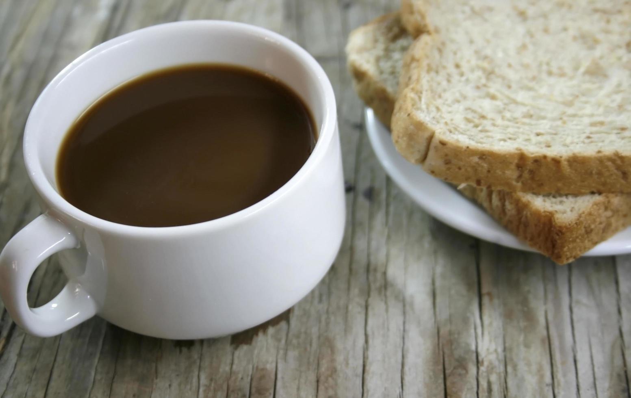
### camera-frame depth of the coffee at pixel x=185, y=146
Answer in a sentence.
Relative to the camera, the coffee at pixel x=185, y=146 sits at a depth of 10.4 inches.

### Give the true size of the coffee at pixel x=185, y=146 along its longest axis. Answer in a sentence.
From one end to the other, the coffee at pixel x=185, y=146 is roughly 2.9 inches.

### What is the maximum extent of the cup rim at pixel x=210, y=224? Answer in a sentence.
The span of the cup rim at pixel x=210, y=224 along its longest direction is 3.3 inches.

